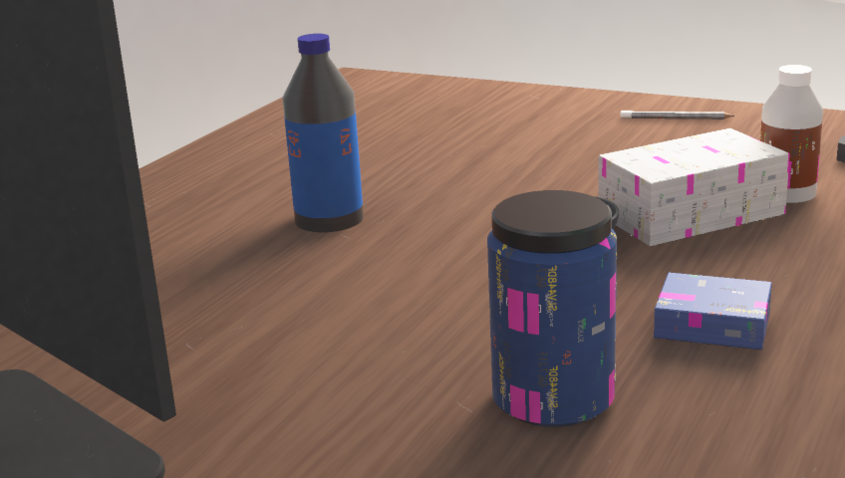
| farther object (the box at (712, 311) | the point at (214, 114)) | The point at (214, 114). |
| camera-to-pencil at (676, 115) distance | 57.0 inches. |
| farther object (the bottle at (322, 141) | the point at (93, 290)) | The bottle at (322, 141). |
| the point at (685, 252) depth estimate | 43.1 inches. |
| camera-to-point at (13, 44) distance | 22.9 inches. |
| far object the point at (34, 354) vs the point at (537, 10) | The point at (537, 10). |
| 3D distance between the point at (13, 44) and the box at (712, 311) | 22.2 inches. |
| the point at (568, 361) z distance from camera | 31.9 inches. |
